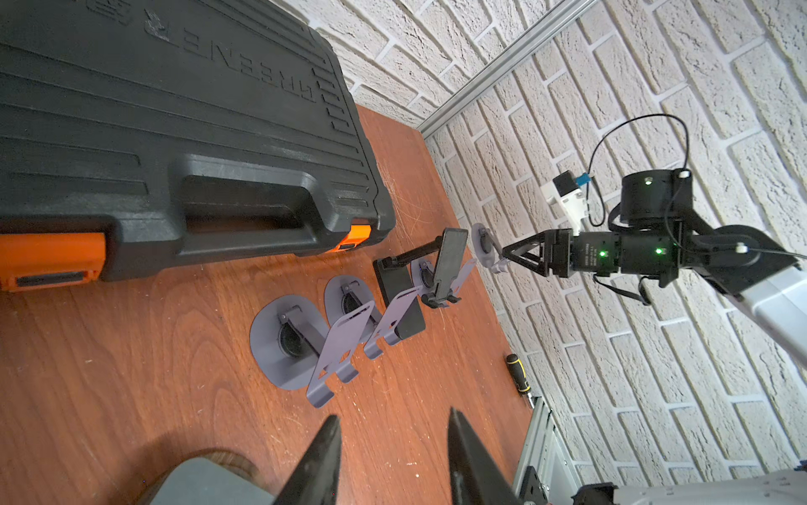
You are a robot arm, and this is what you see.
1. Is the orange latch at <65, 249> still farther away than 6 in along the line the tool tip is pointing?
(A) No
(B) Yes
(A) No
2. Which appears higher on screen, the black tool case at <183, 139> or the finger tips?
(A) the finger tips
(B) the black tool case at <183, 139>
(B) the black tool case at <183, 139>
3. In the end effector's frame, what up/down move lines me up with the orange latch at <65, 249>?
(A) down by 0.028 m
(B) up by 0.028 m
(B) up by 0.028 m
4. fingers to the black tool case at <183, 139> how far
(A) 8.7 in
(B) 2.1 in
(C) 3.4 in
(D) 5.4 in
(A) 8.7 in
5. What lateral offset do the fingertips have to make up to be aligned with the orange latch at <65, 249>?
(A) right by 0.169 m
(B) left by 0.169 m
(B) left by 0.169 m
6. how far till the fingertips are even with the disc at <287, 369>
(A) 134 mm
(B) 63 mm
(A) 134 mm
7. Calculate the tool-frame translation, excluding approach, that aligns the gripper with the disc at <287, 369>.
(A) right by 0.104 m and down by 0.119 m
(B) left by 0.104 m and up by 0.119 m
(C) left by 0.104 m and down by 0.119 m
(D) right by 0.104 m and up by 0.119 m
(C) left by 0.104 m and down by 0.119 m
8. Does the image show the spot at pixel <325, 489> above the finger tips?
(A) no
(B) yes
(A) no
